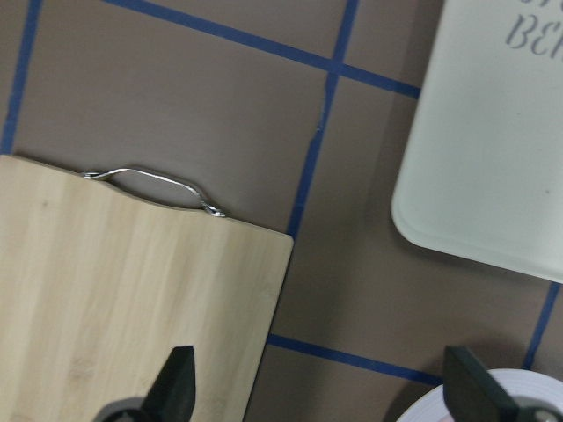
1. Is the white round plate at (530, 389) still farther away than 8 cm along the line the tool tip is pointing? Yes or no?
Yes.
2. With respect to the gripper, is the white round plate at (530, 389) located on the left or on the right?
From what I can see, right.
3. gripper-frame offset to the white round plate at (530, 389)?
It's 19.3 cm to the right, 11.0 cm down and 16.9 cm forward in the gripper's frame.
